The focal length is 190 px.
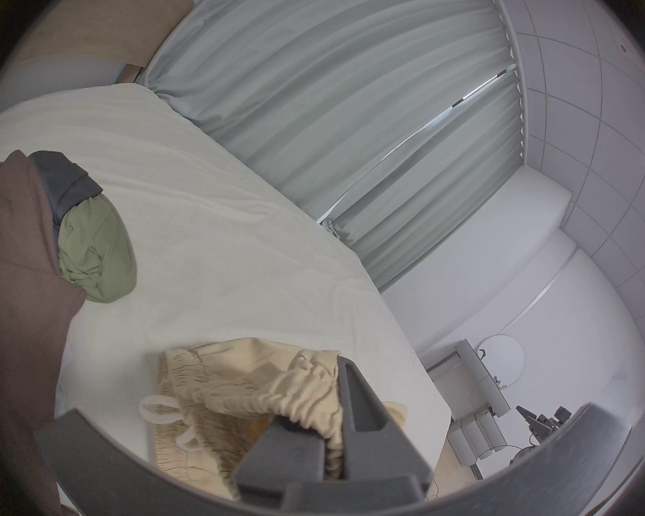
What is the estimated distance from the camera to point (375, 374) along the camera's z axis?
47.6 cm

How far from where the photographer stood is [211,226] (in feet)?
1.27

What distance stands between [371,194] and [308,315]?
1184 millimetres

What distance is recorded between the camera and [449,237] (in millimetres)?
1945

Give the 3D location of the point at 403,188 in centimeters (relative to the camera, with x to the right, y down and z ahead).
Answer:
(63.8, -55.3, 136.1)

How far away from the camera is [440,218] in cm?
169.6

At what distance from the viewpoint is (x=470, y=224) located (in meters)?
1.84

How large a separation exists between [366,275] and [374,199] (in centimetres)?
59.0

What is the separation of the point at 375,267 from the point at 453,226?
1059mm

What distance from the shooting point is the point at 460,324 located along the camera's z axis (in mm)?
1796

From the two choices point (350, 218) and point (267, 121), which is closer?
point (267, 121)

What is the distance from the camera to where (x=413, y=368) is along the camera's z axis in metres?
0.78

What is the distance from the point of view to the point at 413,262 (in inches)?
82.62

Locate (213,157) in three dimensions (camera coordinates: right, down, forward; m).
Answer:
(-0.450, -0.416, 0.653)

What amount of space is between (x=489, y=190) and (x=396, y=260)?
144.5 centimetres

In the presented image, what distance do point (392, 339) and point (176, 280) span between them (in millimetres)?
888

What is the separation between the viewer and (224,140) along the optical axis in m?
0.85

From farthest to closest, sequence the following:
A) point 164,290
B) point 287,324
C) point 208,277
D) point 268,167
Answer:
point 268,167 → point 287,324 → point 208,277 → point 164,290

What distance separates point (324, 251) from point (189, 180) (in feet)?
2.27

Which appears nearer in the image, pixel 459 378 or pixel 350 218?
pixel 350 218

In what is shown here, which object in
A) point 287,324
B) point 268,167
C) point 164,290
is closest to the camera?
point 164,290

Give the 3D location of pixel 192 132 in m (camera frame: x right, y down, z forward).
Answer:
(-0.585, -0.567, 0.645)
